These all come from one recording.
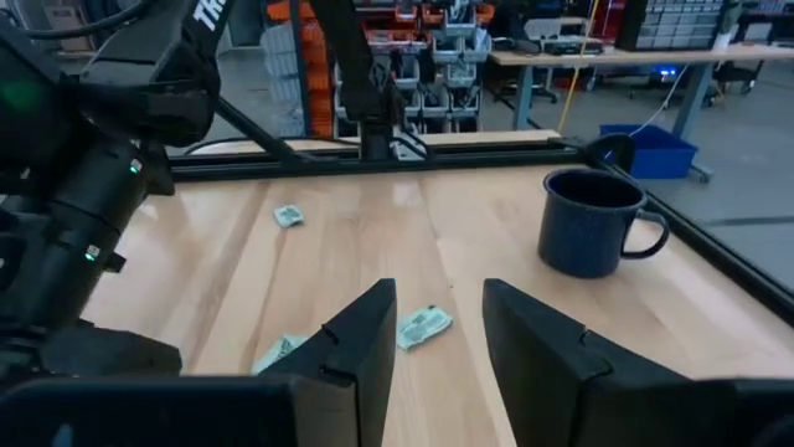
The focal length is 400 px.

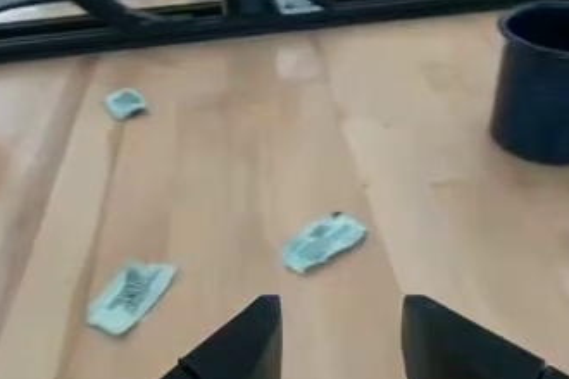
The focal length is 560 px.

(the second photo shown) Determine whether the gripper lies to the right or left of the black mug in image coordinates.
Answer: left
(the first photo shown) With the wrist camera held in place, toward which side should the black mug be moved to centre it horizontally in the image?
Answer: left
